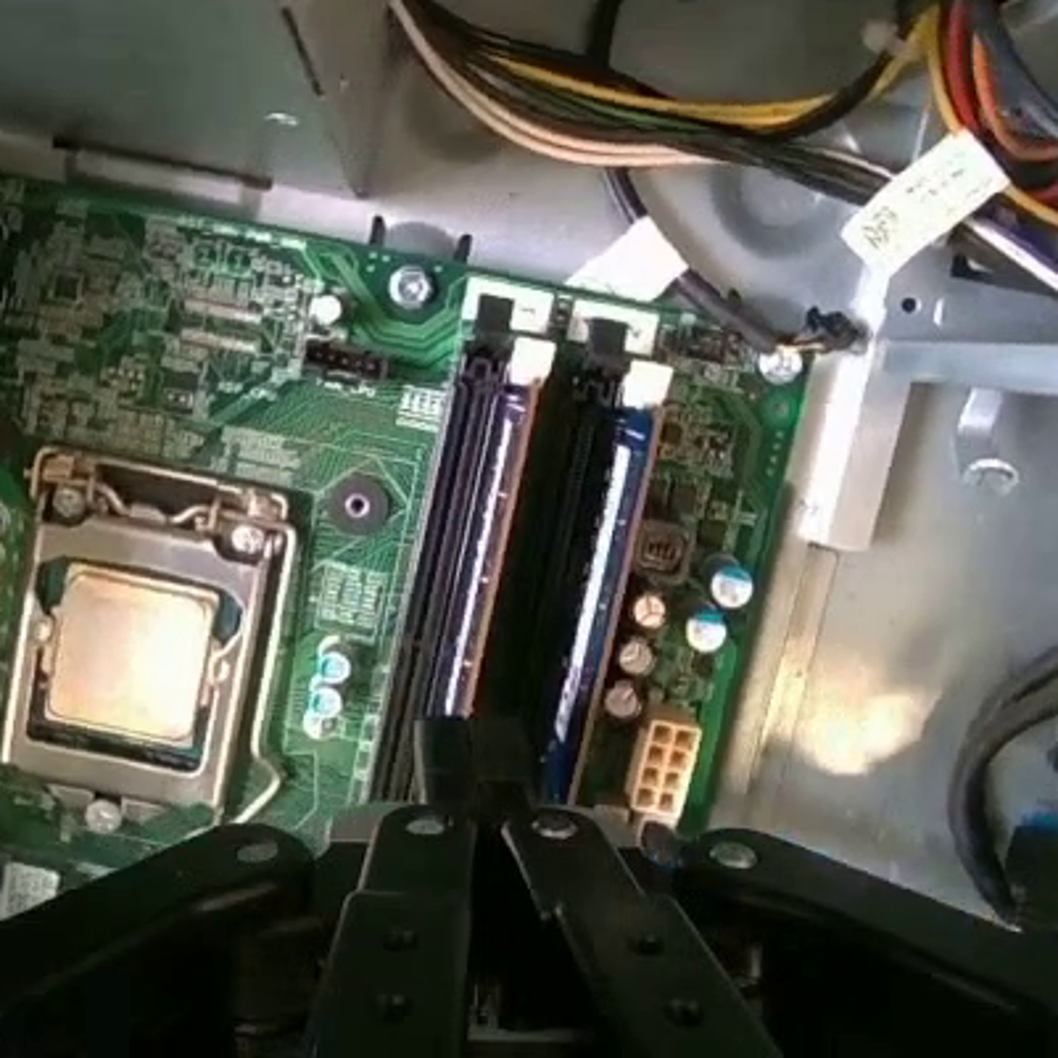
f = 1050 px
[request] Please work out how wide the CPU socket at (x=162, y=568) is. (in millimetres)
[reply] 50 mm
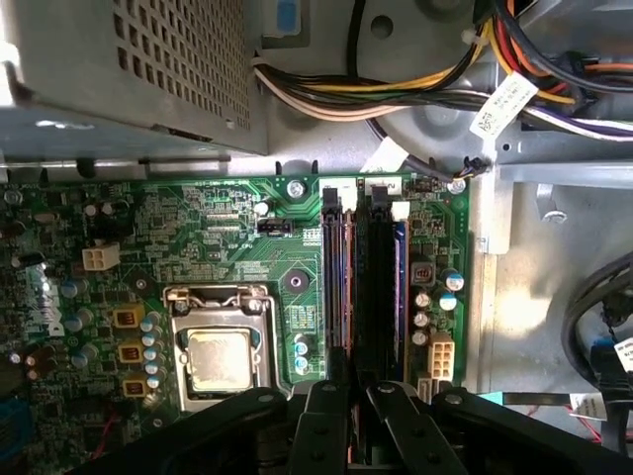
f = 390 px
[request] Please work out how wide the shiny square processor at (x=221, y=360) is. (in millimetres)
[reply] 31 mm
